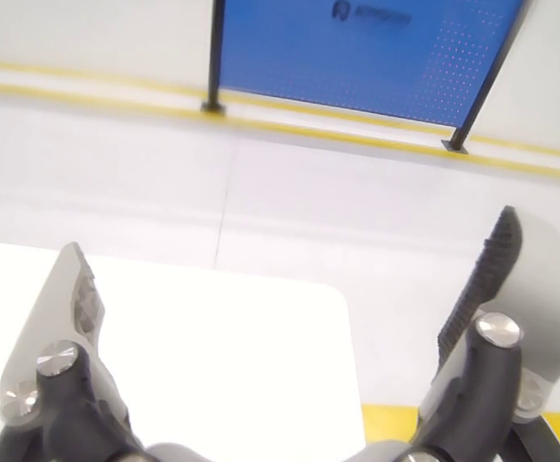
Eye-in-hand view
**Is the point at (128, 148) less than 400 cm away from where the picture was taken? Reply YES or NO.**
YES.

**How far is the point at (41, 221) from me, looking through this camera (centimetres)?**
136.9 cm.

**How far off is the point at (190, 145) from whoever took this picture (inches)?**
71.5 in.

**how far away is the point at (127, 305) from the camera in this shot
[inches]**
17.1 in.

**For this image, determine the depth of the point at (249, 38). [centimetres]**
190.9 cm.

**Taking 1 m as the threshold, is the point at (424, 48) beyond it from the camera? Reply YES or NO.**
YES.

